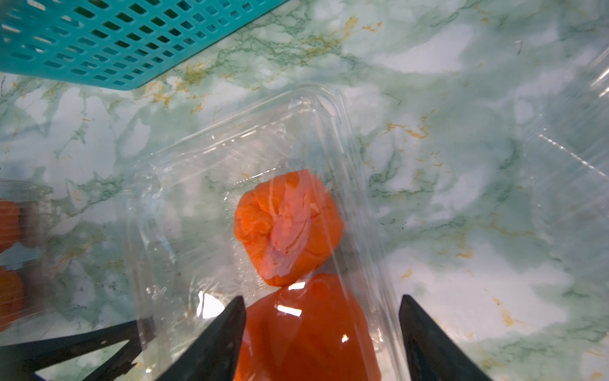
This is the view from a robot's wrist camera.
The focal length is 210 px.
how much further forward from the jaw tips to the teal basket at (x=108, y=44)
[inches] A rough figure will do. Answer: 4 inches.
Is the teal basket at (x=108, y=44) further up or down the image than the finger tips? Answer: Up.
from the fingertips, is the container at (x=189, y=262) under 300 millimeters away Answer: Yes.
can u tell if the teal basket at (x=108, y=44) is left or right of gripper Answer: Left.
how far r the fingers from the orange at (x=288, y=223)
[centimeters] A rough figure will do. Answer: 4 centimeters.
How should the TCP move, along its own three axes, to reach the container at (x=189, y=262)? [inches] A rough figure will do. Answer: 4 inches left, then 2 inches down, then 3 inches forward.
